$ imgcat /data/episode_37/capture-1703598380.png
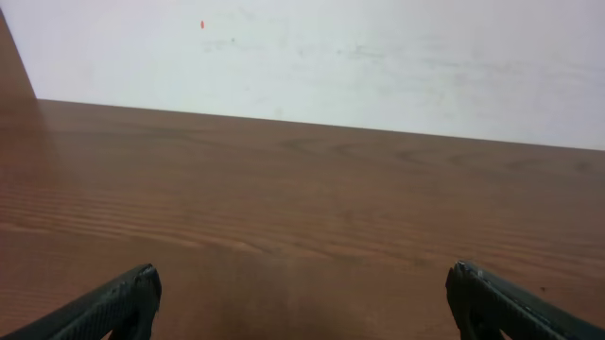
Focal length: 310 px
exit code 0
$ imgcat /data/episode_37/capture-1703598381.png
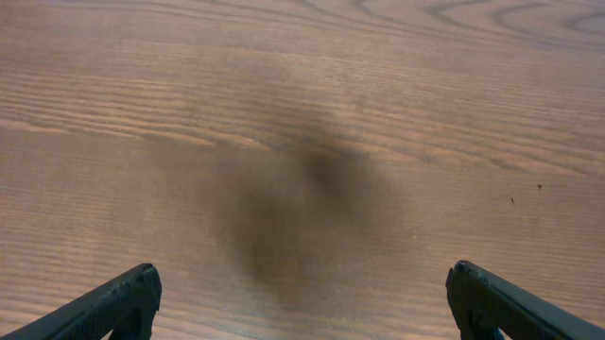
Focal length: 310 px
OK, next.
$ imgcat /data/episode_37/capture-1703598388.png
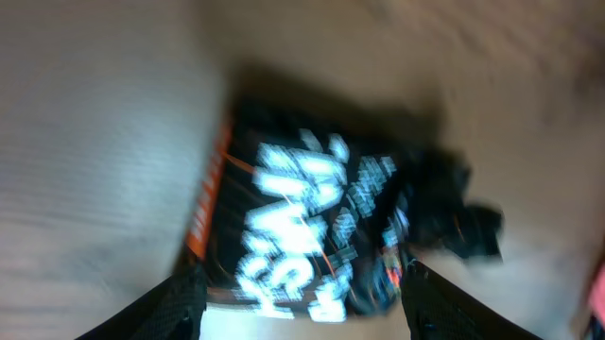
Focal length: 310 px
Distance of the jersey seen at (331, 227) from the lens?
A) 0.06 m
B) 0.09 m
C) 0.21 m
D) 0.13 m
C)
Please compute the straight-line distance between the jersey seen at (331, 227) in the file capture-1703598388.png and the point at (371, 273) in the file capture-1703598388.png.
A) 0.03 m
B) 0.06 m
B)
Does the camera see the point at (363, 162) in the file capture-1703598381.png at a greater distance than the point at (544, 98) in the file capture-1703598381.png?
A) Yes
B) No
B)
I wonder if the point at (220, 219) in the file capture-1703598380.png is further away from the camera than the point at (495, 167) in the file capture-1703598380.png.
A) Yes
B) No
B)
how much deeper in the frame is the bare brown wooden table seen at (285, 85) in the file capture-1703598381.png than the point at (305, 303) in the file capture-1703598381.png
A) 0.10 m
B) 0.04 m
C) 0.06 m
A)
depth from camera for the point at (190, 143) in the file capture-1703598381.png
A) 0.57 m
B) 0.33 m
B)
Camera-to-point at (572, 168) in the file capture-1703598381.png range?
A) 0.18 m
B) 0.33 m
B)
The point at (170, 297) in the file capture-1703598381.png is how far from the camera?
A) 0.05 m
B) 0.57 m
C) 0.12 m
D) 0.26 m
D)
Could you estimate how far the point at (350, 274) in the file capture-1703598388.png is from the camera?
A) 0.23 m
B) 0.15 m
A)
